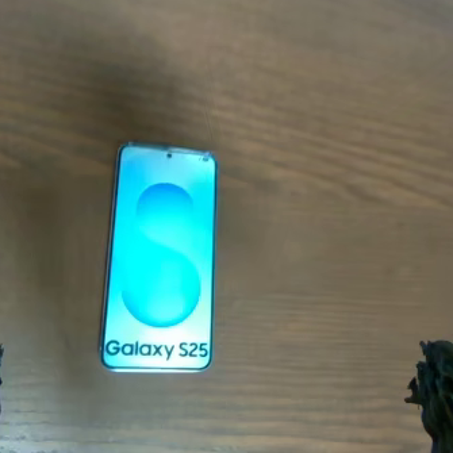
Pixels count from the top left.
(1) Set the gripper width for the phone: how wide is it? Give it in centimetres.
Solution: 6.9 cm.
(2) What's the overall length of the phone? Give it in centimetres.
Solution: 14.7 cm.
